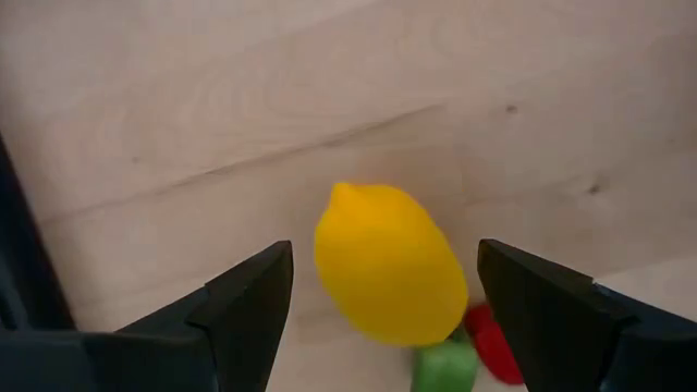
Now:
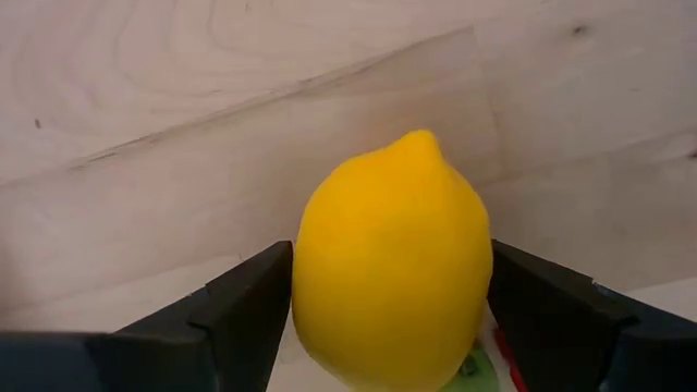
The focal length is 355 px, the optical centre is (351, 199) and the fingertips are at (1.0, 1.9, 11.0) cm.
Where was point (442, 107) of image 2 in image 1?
[424, 156]
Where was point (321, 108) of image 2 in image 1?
[342, 154]
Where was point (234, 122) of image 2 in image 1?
[280, 162]
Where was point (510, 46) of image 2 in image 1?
[468, 117]
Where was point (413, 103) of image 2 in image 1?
[404, 154]
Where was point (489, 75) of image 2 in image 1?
[456, 136]
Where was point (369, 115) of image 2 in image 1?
[374, 161]
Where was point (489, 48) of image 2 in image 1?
[455, 118]
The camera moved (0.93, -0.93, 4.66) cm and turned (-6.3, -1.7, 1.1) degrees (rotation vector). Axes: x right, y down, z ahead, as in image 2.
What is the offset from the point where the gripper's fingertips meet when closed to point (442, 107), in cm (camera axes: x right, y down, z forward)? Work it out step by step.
In image 1: (424, 156)
Lens distortion: small
Corrected for the turn = (424, 156) rotated by (6.3, 1.7, -1.1) degrees = (435, 114)
Shift in x = 435 - 442 = -7 px, too small to triangulate
Depth by eye ≈ 10.8 cm
Right of the camera = (x - centre x) · depth / focal length = (442 - 351) · 10.8 / 355 = 2.8 cm
Down from the camera = (y - centre y) · depth / focal length = (107 - 199) · 10.8 / 355 = -2.8 cm
Offset = (right, down, depth) - fingertips = (2.8, -2.8, 10.8) - (1.0, 1.9, 11.0) = (1.8, -4.7, -0.2) cm
Between the fingers? no
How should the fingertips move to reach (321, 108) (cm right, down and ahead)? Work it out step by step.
In image 1: (342, 154)
Lens distortion: small
Corrected for the turn = (342, 154) rotated by (6.3, 1.7, -1.1) degrees = (351, 114)
Shift in x = 351 - 321 = 30 px
Pixels from centre = 351 - 351 = 0 px
Depth = (focal length · move right - pixels from centre · move ahead) / shift = (355 · 0.93 - 0 · 4.66) / 30 = (330.15 - 0) / 30 = 330.15 / 30 = 11.0 cm
Right of the camera = (x - centre x) · depth / focal length = (321 - 351) · 11.0 / 355 = -0.9 cm
Down from the camera = (y - centre y) · depth / focal length = (108 - 199) · 11.0 / 355 = -2.8 cm
Offset = (right, down, depth) - fingertips = (-0.9, -2.8, 11.0) - (1.0, 1.9, 11.0) = (-1.9, -4.7, 0.0) cm
Between the fingers? no
